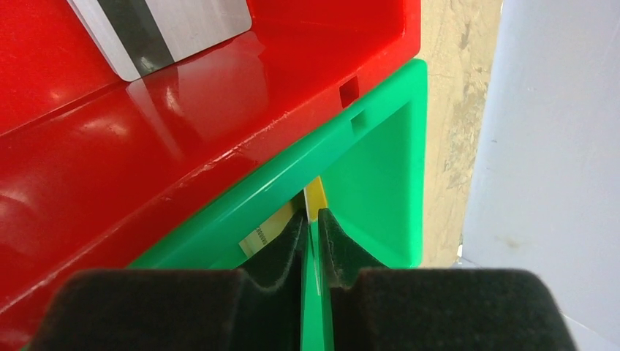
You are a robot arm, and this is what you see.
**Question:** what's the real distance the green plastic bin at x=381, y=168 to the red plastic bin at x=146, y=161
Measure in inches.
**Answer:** Approximately 4.0 inches

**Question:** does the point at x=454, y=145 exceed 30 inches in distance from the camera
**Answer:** No

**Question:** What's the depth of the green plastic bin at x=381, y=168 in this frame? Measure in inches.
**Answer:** Approximately 5.8 inches

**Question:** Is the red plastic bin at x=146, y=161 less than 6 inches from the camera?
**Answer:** Yes

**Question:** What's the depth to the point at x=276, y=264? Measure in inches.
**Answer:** Approximately 3.2 inches

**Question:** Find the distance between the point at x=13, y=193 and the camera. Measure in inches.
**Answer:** Approximately 2.8 inches

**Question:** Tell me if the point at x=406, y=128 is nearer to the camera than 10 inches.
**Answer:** Yes

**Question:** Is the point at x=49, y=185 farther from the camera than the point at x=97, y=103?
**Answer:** No

